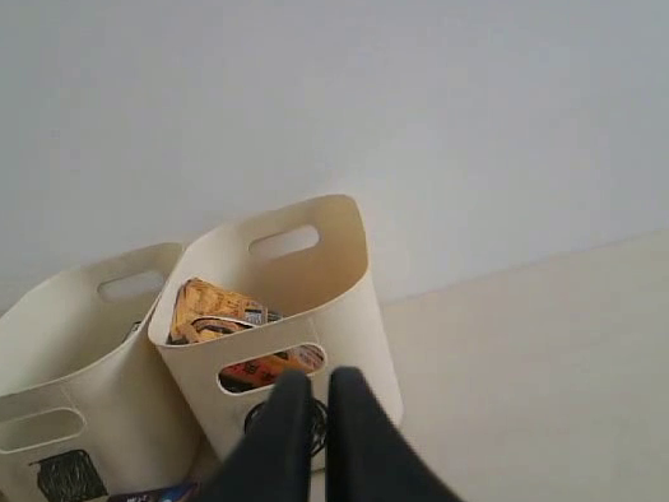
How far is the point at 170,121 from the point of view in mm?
625

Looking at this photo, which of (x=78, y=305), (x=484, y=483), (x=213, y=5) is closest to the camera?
(x=484, y=483)

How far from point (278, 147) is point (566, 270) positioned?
0.325m

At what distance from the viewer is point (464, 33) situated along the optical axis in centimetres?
59.1

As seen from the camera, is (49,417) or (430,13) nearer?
(49,417)

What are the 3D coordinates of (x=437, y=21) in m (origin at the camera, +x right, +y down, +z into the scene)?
(0.096, -0.213, 0.585)

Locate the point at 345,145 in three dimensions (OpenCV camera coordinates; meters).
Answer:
(0.012, -0.107, 0.636)

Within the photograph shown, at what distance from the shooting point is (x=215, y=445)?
0.497 metres

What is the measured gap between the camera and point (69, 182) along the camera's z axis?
0.652 meters

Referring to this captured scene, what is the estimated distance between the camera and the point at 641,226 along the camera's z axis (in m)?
0.676

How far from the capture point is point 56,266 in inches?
27.35

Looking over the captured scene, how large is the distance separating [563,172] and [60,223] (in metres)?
0.531

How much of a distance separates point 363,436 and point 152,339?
1.322 feet

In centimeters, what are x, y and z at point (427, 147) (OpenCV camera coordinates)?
(9.4, -10.5, 63.7)

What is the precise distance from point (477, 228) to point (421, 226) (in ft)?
0.197

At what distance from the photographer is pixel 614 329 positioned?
0.550 m

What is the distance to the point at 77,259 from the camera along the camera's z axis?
69.1 centimetres

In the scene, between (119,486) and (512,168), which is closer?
(119,486)

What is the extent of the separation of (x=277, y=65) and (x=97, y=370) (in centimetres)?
32.4

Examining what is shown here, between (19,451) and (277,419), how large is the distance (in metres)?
0.463

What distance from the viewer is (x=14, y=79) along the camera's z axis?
0.607m

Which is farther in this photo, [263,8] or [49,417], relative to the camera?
[263,8]

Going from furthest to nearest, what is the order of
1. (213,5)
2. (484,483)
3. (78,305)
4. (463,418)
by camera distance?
1. (78,305)
2. (213,5)
3. (463,418)
4. (484,483)
